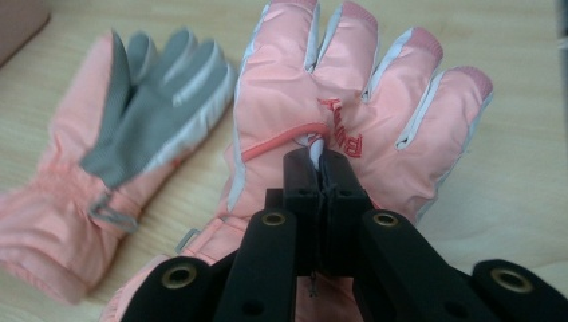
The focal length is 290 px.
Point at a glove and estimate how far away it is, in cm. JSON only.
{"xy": [141, 110], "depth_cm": 20.2}
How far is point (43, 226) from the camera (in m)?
0.159
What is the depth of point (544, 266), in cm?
15.1
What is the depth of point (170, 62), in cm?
23.6
